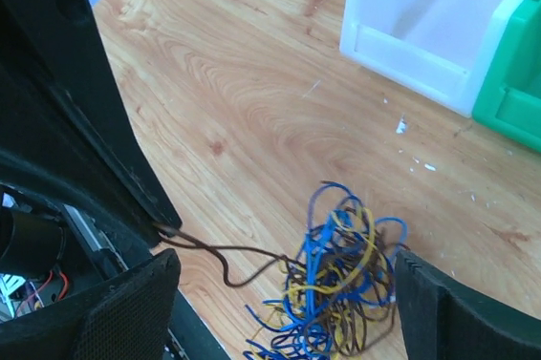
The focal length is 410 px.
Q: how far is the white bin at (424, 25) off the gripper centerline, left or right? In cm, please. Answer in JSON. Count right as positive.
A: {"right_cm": 10.5}
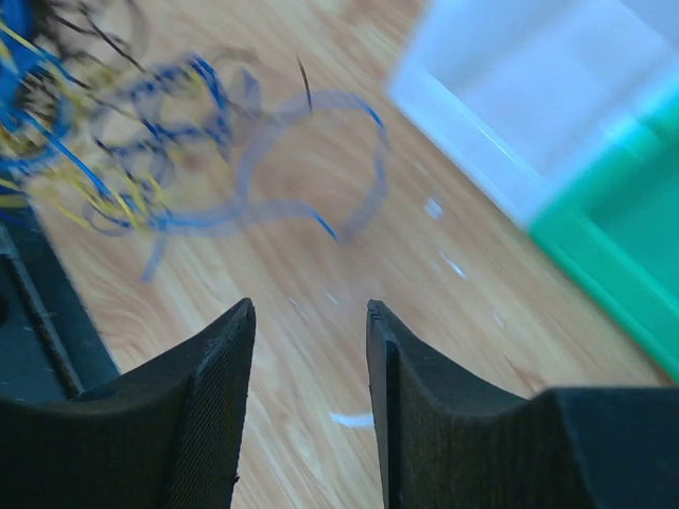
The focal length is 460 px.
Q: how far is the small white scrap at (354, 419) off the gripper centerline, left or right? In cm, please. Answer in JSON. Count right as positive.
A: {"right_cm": 2.0}
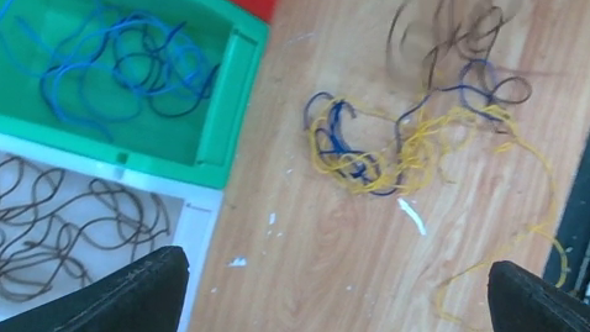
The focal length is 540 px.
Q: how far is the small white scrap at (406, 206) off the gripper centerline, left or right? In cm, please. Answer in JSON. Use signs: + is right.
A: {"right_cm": 5.0}
